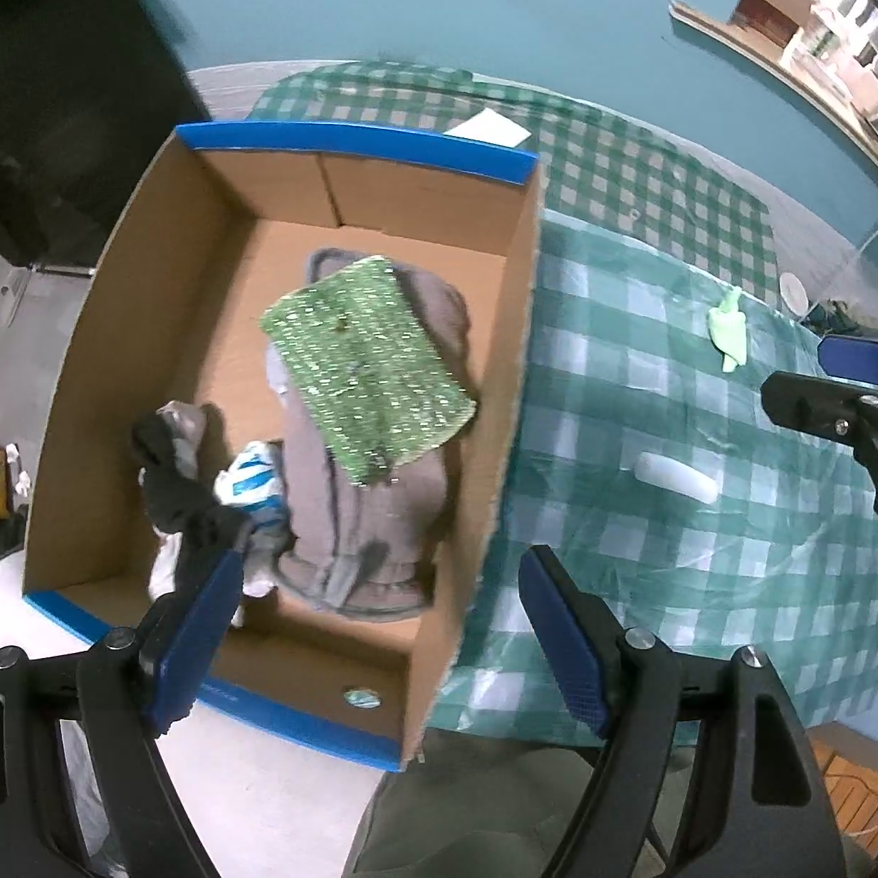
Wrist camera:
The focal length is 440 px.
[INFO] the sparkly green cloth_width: 7.1 cm.
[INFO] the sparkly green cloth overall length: 10.6 cm.
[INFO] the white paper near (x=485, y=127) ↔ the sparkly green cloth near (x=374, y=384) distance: 75.2 cm.
